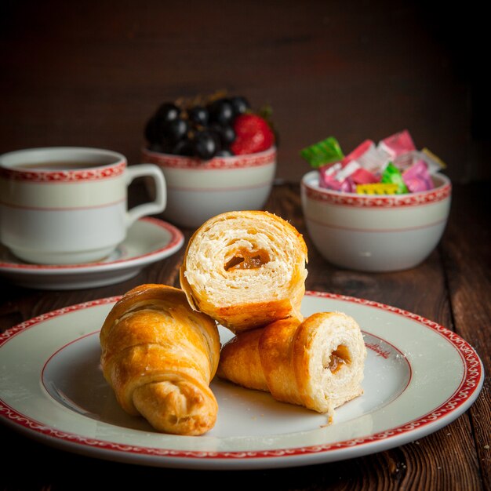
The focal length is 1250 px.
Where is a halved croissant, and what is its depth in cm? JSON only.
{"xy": [162, 359], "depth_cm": 65.4}
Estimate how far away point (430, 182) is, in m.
0.935
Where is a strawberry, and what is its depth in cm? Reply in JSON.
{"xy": [251, 135], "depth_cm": 102.3}
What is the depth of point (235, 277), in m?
0.699
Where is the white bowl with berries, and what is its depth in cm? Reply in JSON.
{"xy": [212, 157], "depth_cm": 99.7}
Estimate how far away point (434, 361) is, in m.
0.702
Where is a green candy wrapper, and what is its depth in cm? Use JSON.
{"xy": [323, 153], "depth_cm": 94.8}
